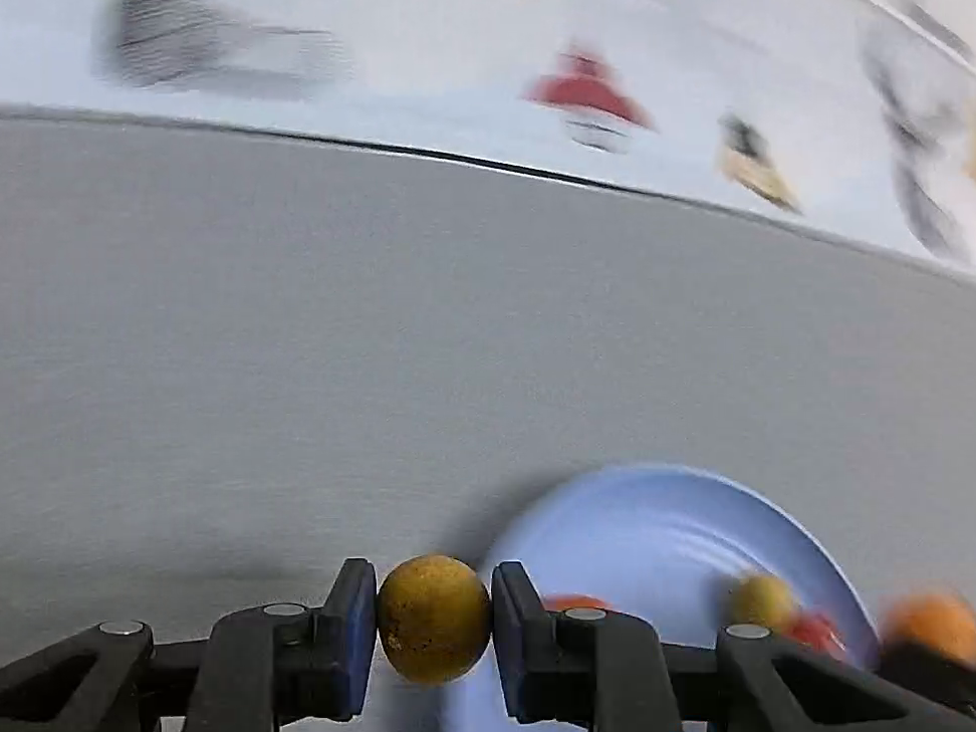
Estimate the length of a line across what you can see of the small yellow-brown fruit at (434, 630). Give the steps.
True span ≈ 2.6 cm
Edge pixels: (434, 553), (434, 685)
Span in the image = 685 − 553 = 132 px
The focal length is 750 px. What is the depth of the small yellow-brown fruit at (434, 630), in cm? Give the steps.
Distance = focal length × true span ÷ span in the image = 750 × 2.6 ÷ 132 = 14.8 cm
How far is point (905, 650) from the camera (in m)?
0.17
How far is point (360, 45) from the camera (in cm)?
37.0
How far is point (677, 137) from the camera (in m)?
0.45
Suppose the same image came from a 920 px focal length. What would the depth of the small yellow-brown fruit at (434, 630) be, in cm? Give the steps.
Distance = focal length × true span ÷ span in the image = 920 × 2.6 ÷ 132 = 18.1 cm
